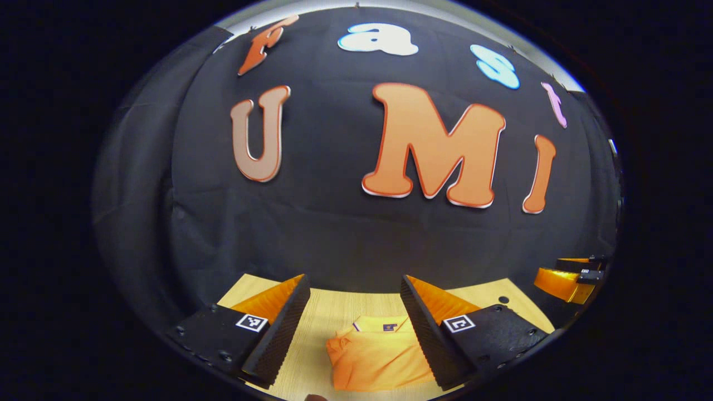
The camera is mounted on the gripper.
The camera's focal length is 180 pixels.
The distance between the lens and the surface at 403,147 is 35.2 centimetres.
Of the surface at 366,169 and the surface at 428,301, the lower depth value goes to the surface at 428,301.
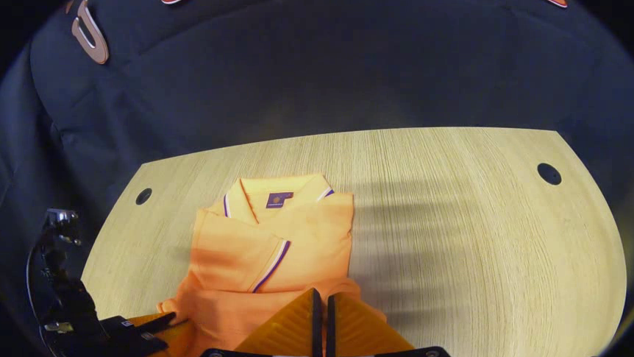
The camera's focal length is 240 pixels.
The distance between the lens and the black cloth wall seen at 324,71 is 34.2 centimetres.
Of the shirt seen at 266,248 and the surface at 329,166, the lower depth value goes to the shirt seen at 266,248.
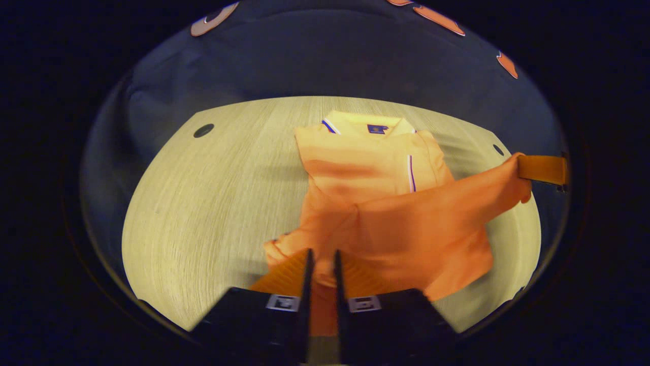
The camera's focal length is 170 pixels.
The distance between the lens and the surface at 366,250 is 14.6 centimetres.
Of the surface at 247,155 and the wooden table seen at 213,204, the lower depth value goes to the wooden table seen at 213,204.
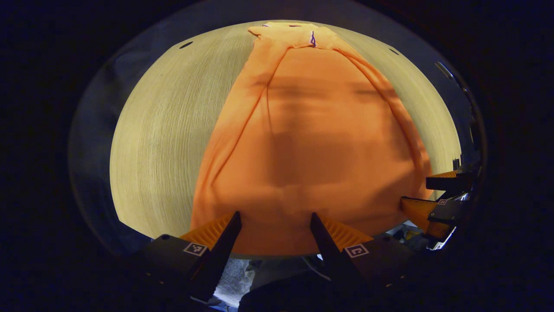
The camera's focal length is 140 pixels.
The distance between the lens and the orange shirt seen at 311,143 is 15.3 centimetres.
